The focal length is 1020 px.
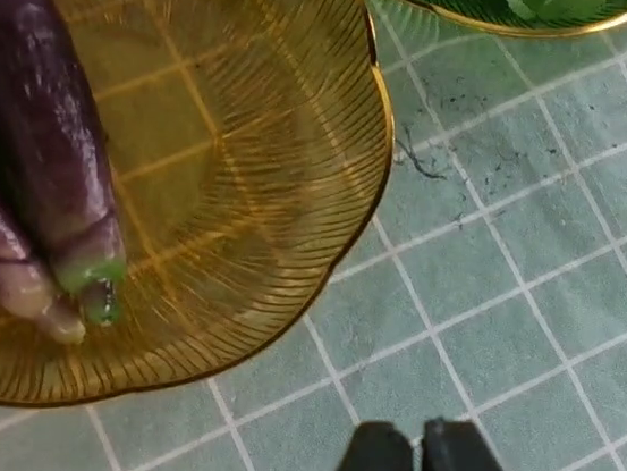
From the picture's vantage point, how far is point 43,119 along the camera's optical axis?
0.420m

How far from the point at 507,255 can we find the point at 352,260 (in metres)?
0.072

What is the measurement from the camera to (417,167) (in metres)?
0.471

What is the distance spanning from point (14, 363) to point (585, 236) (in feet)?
0.830

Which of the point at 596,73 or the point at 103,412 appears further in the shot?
the point at 596,73

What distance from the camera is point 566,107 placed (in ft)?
1.568

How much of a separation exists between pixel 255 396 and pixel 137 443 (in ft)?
0.167

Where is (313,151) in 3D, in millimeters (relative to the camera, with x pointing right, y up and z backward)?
(0, 38, -463)

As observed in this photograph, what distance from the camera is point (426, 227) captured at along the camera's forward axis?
0.463 metres

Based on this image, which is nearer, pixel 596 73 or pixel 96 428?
pixel 96 428

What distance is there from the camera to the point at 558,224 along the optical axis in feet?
1.531

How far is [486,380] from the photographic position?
443mm

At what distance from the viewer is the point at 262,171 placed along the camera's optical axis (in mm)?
462

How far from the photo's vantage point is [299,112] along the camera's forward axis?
0.470 meters

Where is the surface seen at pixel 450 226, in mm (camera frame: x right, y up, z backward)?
(63, 4, -464)

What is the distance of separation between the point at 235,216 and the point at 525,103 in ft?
0.479

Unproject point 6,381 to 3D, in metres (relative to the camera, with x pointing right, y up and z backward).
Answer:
(-0.117, -0.056, -0.404)

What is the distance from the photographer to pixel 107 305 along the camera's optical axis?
0.404 metres

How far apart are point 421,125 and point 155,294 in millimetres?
144

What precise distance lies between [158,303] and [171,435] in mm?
56
